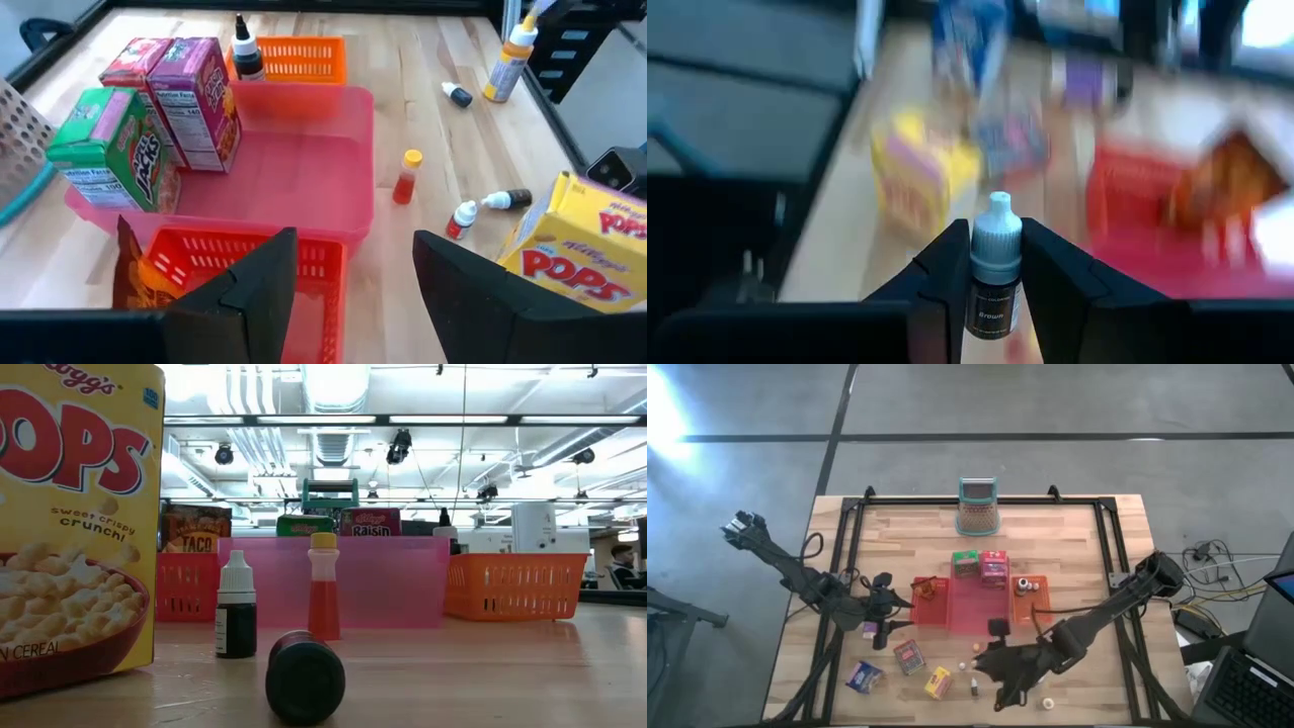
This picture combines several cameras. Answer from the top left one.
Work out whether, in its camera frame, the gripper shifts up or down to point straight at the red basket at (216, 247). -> The answer is down.
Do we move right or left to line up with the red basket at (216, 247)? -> My answer: left.
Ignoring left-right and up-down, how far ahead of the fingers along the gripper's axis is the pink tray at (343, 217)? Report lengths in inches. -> Around 8.1 in to go.
